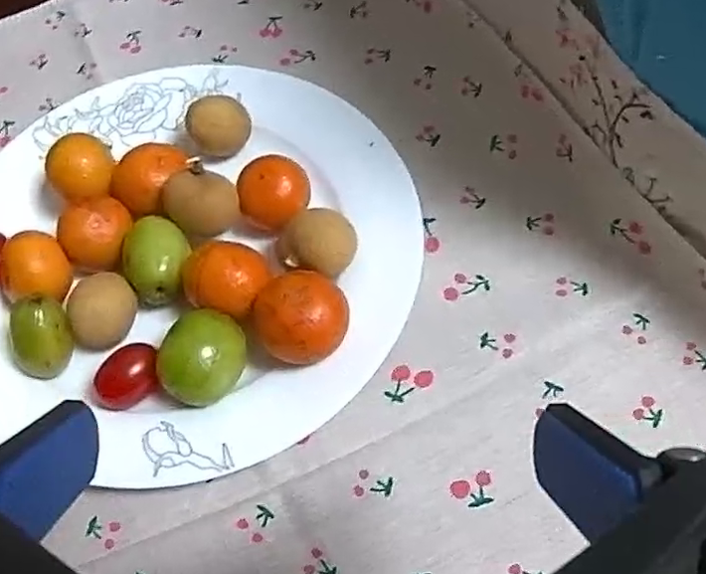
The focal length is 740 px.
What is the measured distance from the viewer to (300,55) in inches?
14.49

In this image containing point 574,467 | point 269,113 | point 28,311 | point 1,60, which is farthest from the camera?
point 1,60

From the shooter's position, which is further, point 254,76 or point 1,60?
point 1,60

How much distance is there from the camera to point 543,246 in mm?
294

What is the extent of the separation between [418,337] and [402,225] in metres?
0.046

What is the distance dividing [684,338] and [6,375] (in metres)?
0.259

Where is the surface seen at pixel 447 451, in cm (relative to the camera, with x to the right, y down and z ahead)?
(3.3, 5.6, 24.9)

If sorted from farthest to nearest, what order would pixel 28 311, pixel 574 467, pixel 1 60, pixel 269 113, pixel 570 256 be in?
pixel 1 60 → pixel 269 113 → pixel 570 256 → pixel 28 311 → pixel 574 467

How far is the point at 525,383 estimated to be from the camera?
0.849 feet

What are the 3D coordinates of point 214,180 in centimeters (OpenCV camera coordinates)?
(-5.3, -4.0, 27.6)

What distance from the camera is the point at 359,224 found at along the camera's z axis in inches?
11.54

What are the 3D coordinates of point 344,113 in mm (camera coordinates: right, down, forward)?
(-4, -77, 323)

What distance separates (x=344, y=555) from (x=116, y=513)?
80 mm

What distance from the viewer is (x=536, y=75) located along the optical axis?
0.984 ft

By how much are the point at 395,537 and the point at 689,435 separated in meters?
0.110

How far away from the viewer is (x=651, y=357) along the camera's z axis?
0.261 metres

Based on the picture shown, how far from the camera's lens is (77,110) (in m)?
0.335

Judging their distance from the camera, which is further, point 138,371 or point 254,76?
point 254,76

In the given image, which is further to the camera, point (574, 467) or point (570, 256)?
point (570, 256)

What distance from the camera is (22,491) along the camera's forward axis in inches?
4.01

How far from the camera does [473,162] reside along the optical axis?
1.051 ft

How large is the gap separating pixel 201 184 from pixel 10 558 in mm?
219

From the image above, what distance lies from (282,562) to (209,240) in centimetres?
12.8
